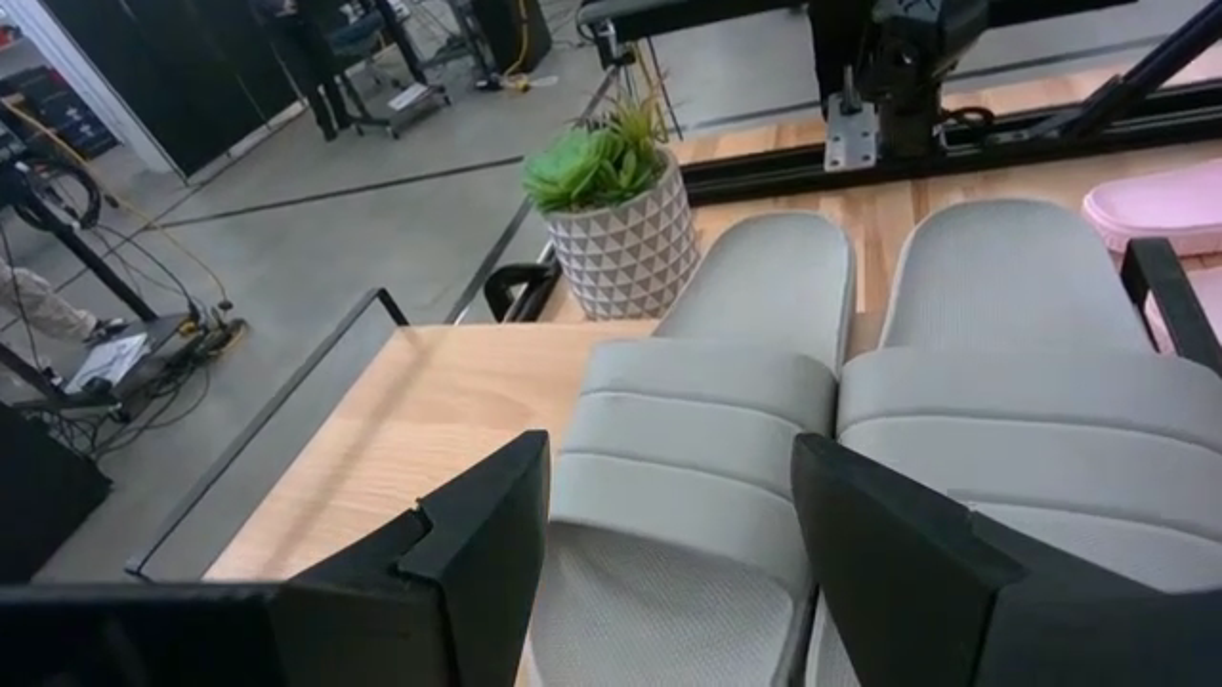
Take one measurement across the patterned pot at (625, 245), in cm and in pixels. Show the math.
True span ≈ 12.6 cm
Opposite edges: (569, 283), (692, 217)
Apparent span = √((692 − 569)² + (283 − 217)²) = 140 px
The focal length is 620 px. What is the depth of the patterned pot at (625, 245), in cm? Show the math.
Depth = focal length × true span ÷ apparent span = 620 × 12.6 ÷ 140 = 55.8 cm
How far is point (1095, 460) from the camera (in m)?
0.156
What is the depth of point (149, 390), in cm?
256.3
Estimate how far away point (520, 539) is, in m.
0.085
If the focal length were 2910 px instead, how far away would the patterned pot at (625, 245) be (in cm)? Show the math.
Depth = focal length × true span ÷ apparent span = 2910 × 12.6 ÷ 140 = 261.9 cm
